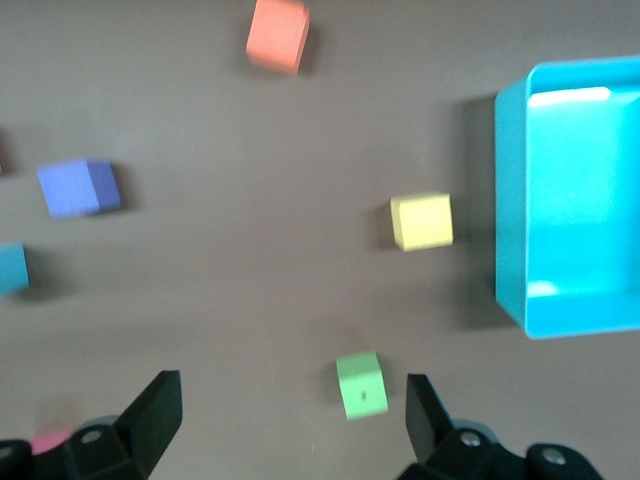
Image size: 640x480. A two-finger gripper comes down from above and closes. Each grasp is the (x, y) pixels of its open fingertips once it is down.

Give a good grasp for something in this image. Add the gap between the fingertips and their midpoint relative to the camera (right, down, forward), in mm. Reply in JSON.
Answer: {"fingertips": [[335, 389], [388, 377]], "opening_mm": 80, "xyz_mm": [58, 208, 568]}

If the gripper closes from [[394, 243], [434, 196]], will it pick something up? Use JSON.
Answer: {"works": false, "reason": "finger_hits_object"}

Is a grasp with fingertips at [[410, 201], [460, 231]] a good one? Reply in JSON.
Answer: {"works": false, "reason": "finger_hits_object"}

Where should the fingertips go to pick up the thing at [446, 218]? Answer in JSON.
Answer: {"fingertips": [[408, 191], [422, 247]]}

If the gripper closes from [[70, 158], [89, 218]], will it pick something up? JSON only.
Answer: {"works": true}

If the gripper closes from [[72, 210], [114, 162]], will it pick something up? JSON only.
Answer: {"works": false, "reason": "finger_hits_object"}

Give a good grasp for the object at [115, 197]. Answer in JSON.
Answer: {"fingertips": [[74, 155], [95, 220]]}

